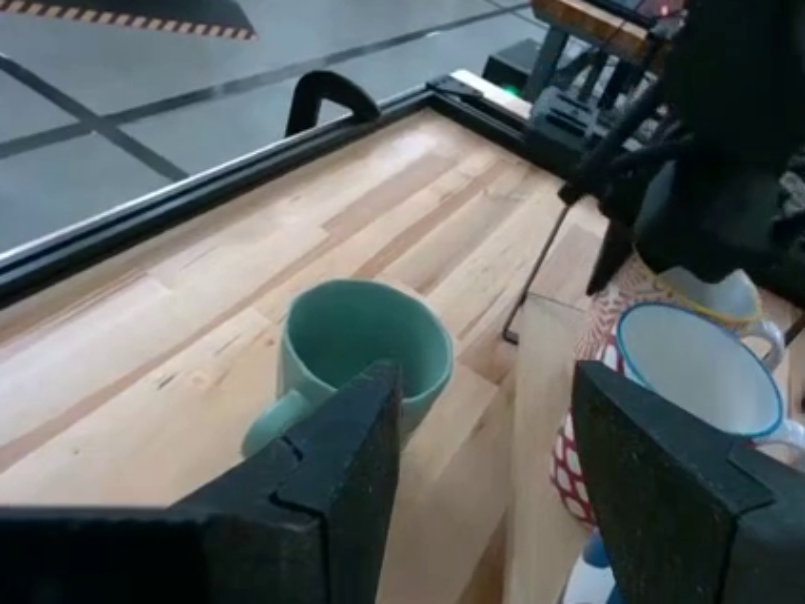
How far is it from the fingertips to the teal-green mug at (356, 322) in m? approximately 0.254 m
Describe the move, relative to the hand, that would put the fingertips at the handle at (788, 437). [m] 0.152 m to the right / 0.110 m down / 0.147 m forward
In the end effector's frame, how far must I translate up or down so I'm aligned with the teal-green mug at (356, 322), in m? 0.089 m down
